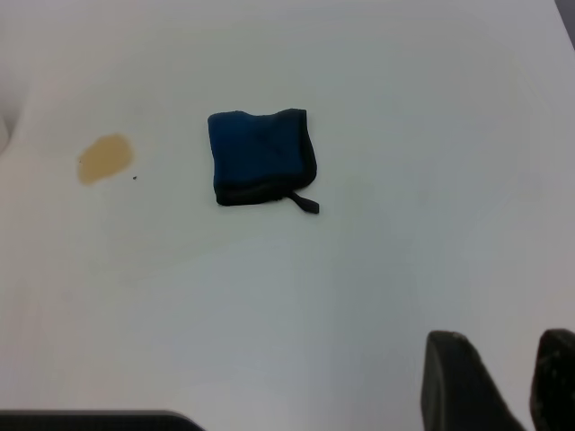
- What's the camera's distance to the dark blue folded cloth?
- Roughly 574 millimeters.
